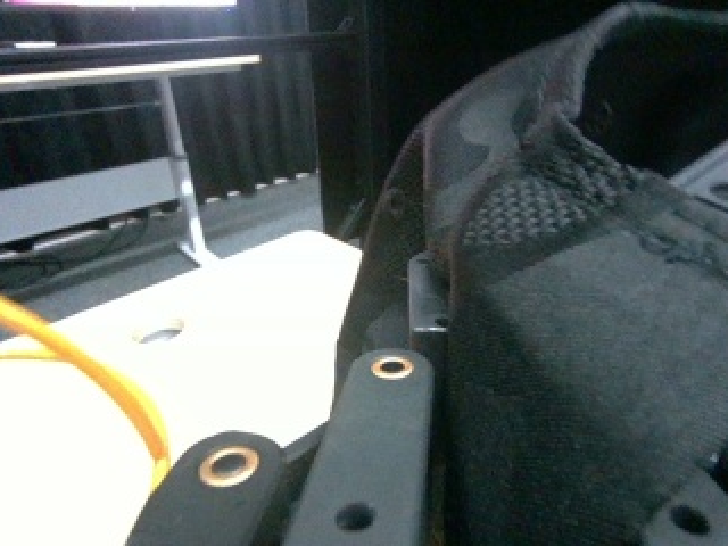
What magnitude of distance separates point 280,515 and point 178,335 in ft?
1.508

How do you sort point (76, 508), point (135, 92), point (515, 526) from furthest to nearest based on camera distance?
point (135, 92) → point (76, 508) → point (515, 526)

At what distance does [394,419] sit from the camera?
0.067m

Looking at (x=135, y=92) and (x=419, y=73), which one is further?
(x=135, y=92)

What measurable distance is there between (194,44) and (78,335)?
88.8cm

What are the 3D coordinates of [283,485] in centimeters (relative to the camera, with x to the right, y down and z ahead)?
(-1.0, 2.7, 6.4)

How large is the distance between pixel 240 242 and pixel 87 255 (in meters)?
0.572

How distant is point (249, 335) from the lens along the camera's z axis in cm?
48.5

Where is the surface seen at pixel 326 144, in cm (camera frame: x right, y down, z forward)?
(-11.4, -40.2, 156.0)

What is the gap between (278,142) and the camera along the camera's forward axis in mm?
2505

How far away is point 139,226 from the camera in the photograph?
2252mm

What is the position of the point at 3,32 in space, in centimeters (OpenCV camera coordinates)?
(-112.4, -75.3, 164.6)

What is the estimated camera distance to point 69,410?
1.337 feet

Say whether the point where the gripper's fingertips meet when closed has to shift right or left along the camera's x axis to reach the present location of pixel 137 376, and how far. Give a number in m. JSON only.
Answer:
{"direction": "left", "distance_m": 0.212}

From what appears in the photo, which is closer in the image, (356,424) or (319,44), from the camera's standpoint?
(356,424)

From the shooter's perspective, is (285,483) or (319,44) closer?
(285,483)

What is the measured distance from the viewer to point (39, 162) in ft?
6.077

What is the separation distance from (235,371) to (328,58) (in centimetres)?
122.0

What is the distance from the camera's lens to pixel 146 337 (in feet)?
1.601

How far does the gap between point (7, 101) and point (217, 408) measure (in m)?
1.841

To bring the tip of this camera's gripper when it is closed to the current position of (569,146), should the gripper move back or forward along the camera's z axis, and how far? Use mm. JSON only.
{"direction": "back", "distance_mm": 38}

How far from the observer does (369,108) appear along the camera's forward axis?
1.442 metres

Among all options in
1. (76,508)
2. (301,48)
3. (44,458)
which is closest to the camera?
(76,508)

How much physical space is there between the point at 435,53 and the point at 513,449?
5.087ft

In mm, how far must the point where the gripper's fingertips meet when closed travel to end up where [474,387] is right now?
43

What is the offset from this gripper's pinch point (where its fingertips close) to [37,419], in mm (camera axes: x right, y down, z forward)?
(-269, 105, 287)

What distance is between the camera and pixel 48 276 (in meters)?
1.883
